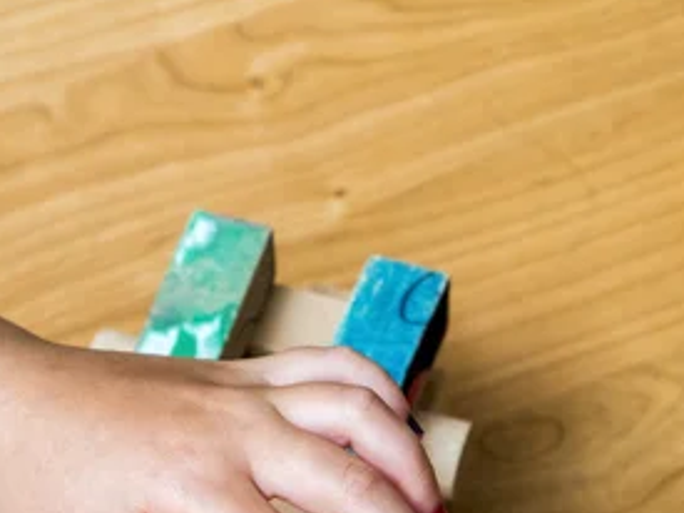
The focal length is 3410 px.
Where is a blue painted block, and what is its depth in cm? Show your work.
Pixel: (396, 317)
Endpoints: (394, 379), (404, 265)
Size in the image = sqrt((404 - 394)^2 + (379 - 265)^2) = 114 px
True size ≈ 4.1 cm
Distance = focal length * true size / size in the image = 3410 * 4.1 / 114 = 122.6 cm
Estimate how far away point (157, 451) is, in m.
1.03
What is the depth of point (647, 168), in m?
1.39
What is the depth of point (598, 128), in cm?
140.0
